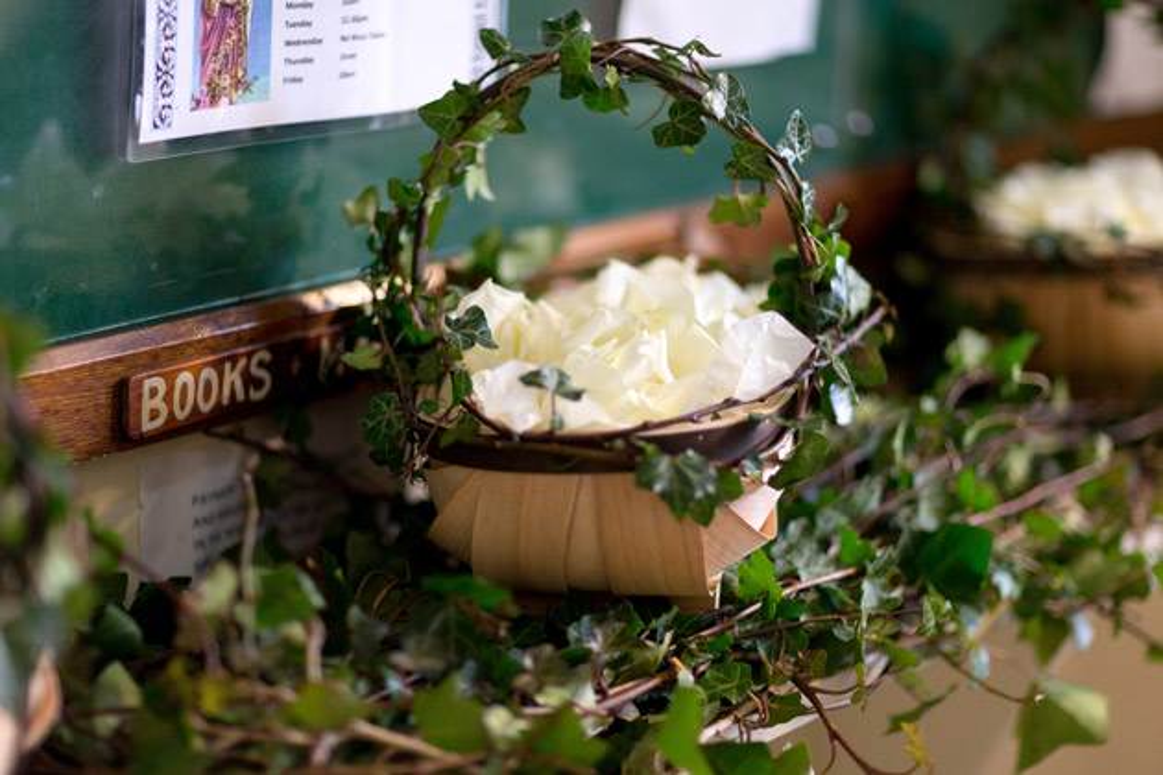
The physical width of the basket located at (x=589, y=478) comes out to 25 cm.
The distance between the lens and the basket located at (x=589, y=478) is 101 cm.
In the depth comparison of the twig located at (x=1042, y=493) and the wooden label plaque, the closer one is the wooden label plaque.
